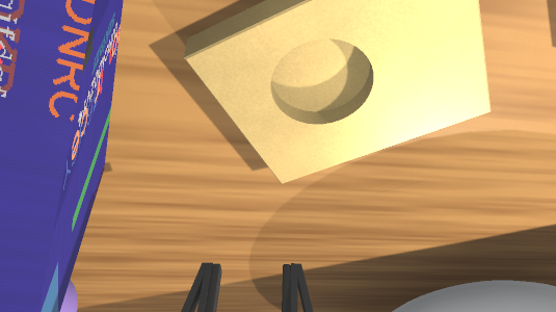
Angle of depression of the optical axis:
44°
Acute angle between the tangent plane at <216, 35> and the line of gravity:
1°
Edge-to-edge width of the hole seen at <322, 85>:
3 centimetres
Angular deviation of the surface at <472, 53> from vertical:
90°
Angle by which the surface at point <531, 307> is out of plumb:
31°
